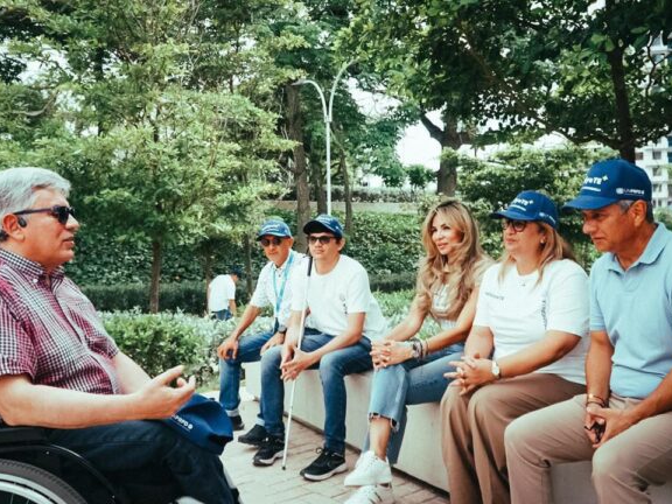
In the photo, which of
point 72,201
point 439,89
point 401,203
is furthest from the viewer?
point 401,203

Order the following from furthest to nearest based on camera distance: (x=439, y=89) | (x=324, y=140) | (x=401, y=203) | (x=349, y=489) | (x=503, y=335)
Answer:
(x=401, y=203)
(x=324, y=140)
(x=439, y=89)
(x=349, y=489)
(x=503, y=335)

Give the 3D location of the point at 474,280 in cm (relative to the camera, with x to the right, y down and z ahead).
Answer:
(83, 17, 410)

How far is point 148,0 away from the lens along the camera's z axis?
390 inches

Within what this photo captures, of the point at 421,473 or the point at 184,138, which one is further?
the point at 184,138

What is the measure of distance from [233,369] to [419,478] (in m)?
1.85

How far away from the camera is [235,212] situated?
12.3m

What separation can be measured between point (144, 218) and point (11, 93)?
10.5ft

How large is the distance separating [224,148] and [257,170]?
3.25 metres

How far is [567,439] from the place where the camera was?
2954 millimetres

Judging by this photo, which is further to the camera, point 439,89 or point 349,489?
point 439,89

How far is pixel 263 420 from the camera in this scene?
16.7 ft

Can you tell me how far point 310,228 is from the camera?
4827 millimetres

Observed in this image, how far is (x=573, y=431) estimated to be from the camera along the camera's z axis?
2.96 metres

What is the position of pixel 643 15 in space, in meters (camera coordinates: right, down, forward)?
(1.90, -1.46, 4.22)

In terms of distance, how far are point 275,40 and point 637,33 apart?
33.2 ft

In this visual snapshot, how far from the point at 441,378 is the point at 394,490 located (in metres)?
0.85

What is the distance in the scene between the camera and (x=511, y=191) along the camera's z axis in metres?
14.2

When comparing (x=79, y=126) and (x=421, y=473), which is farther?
(x=79, y=126)

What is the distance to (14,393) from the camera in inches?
81.6

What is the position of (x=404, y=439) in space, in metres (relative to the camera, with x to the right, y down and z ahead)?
(0.44, 1.21, 4.41)

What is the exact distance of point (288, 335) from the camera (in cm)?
501

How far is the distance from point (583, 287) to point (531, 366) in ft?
1.56
